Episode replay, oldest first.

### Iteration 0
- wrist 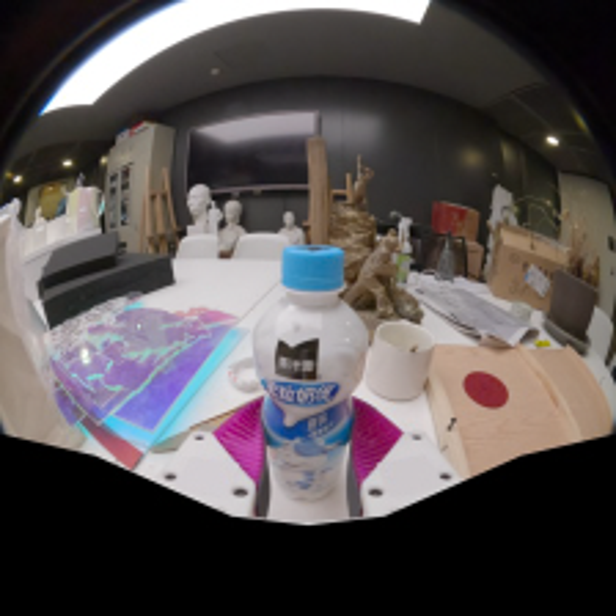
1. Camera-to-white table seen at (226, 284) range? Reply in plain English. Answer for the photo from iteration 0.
Around 0.738 m.
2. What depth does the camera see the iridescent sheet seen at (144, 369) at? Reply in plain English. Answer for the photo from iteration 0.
About 0.261 m.

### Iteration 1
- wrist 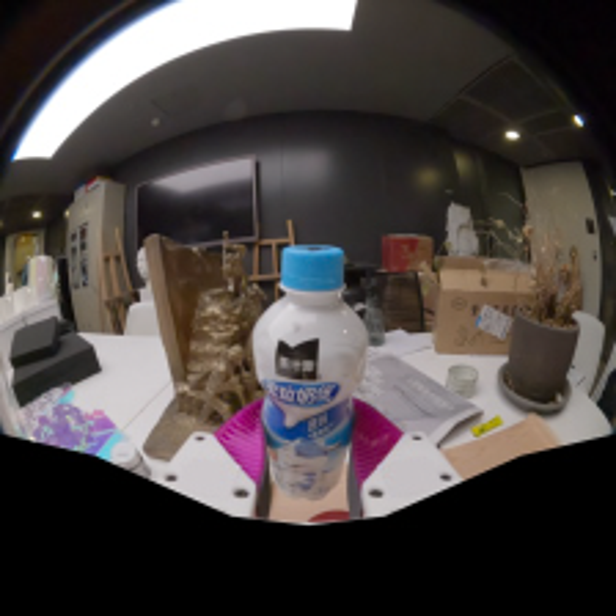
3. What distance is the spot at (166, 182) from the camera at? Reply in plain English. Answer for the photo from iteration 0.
It's about 2.167 m away.
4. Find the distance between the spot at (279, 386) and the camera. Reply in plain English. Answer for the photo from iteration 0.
It's roughly 0.093 m from the lens.

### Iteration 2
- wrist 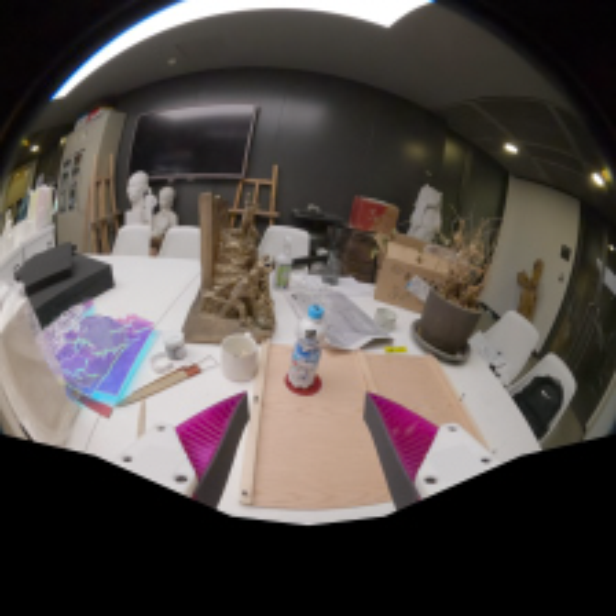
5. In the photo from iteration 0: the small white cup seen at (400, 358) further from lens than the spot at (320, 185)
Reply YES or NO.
NO.
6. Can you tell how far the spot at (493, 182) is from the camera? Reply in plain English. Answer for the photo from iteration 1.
2.246 m.
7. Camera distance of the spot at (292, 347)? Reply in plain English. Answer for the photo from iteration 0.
0.089 m, roughly.
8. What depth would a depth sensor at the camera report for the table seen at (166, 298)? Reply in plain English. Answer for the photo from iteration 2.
Estimated at 0.789 m.
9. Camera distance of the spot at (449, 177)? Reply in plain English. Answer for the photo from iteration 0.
It's about 1.948 m away.
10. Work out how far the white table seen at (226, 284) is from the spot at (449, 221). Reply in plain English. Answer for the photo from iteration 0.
Roughly 1.939 m.
